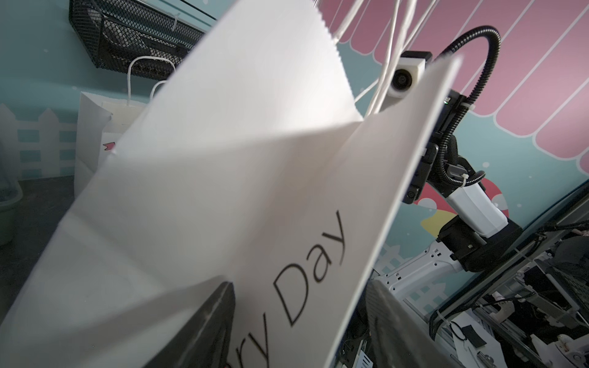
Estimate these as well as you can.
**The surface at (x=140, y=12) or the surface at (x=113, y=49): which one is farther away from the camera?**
the surface at (x=140, y=12)

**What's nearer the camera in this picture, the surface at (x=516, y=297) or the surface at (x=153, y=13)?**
the surface at (x=153, y=13)

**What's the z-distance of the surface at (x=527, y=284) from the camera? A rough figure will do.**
60 cm

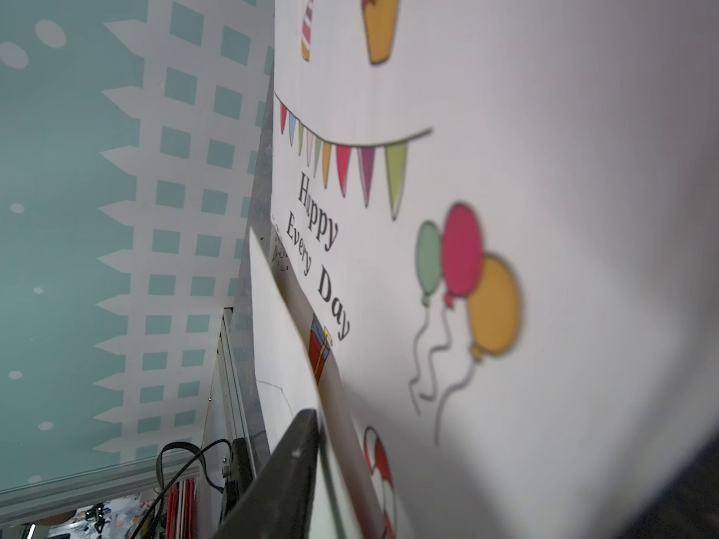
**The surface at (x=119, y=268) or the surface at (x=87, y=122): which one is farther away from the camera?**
the surface at (x=119, y=268)

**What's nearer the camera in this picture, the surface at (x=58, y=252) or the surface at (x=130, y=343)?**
the surface at (x=58, y=252)

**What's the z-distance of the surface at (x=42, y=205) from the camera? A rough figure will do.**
35 cm

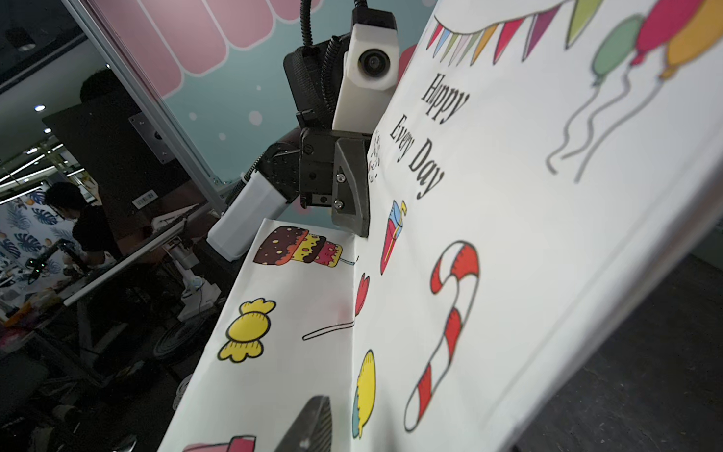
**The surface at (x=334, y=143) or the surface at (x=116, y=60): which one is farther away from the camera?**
the surface at (x=116, y=60)

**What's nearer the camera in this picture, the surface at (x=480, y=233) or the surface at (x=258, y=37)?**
the surface at (x=480, y=233)

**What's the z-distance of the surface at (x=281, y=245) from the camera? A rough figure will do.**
21 cm

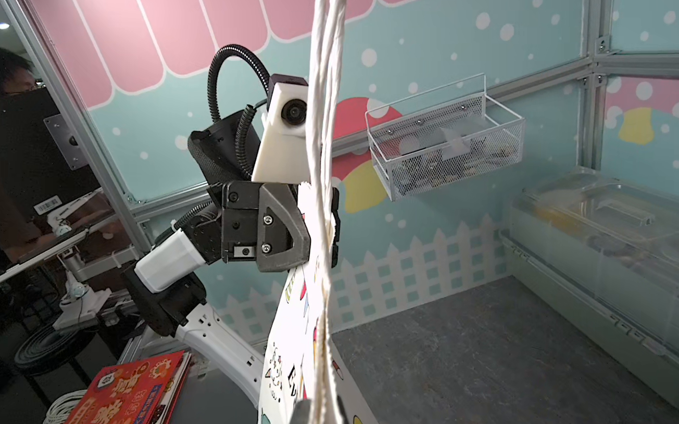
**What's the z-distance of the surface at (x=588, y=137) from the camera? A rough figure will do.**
83 cm

